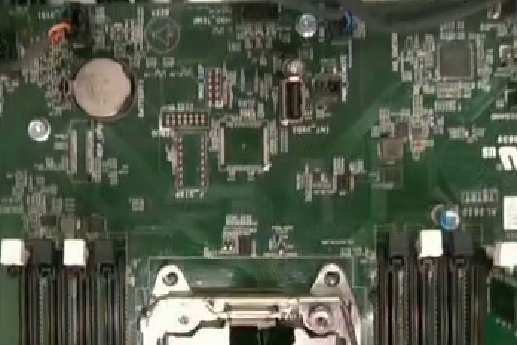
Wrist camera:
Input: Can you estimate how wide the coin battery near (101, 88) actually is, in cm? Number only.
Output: 2.1
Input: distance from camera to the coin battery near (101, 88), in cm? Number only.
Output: 20.2
